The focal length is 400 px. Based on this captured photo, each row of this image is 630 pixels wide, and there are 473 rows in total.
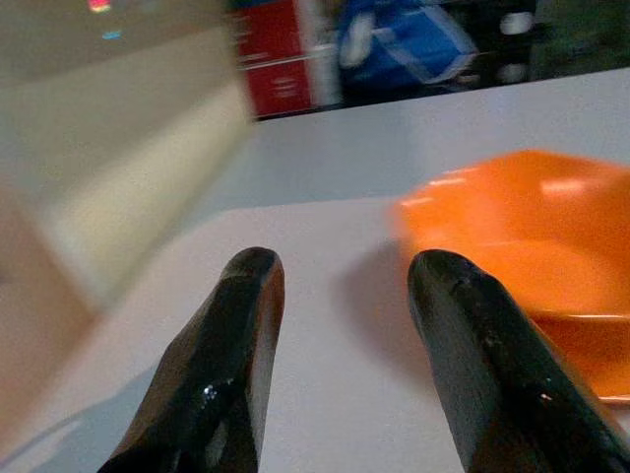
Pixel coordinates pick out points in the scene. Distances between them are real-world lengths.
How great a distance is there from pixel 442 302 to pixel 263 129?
2.378 feet

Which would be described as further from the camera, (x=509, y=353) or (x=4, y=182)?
(x=4, y=182)

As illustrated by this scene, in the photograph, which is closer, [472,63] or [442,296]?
[442,296]

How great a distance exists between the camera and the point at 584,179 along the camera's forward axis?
277 millimetres

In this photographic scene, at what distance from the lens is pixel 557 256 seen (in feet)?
0.916

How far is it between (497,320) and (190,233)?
41.0 cm

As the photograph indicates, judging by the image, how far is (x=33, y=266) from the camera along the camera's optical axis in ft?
1.128

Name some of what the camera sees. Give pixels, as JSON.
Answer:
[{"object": "bowl", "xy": [526, 222]}]

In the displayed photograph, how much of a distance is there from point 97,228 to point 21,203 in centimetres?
8.7

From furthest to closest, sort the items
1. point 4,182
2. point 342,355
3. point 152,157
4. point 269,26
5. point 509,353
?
point 269,26 > point 152,157 > point 4,182 > point 342,355 > point 509,353

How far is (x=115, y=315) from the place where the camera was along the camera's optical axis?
337 millimetres

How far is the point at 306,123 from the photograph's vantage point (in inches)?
29.43

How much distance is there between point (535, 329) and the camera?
6.6 cm

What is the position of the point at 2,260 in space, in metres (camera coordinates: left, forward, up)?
(0.251, 0.319, -0.023)

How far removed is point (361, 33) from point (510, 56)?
39.2cm

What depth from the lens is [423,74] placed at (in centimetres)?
81.6

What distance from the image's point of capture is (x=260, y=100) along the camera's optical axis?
833 millimetres

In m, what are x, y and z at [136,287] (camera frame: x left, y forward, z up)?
(0.165, 0.367, -0.051)
